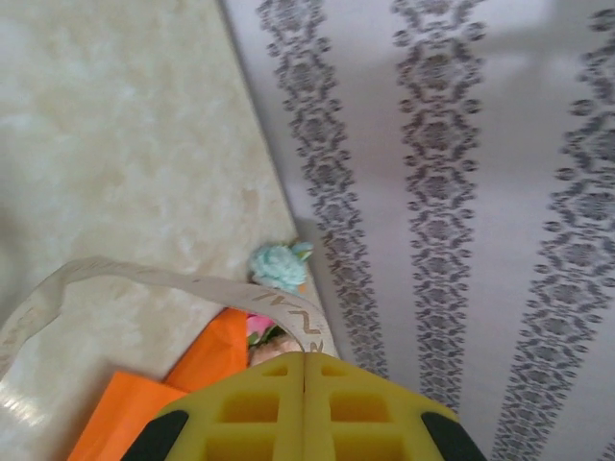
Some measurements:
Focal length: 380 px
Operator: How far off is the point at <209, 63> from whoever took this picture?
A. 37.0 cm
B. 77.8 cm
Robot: A
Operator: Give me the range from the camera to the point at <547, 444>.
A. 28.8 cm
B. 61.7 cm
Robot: B
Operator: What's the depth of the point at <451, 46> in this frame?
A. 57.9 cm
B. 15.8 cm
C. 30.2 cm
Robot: C
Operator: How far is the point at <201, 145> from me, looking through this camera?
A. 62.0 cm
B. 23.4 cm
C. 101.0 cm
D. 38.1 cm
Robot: D
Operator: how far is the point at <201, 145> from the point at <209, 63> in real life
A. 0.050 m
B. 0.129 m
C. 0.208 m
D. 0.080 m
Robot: D
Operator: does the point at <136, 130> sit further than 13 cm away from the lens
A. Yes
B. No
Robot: A
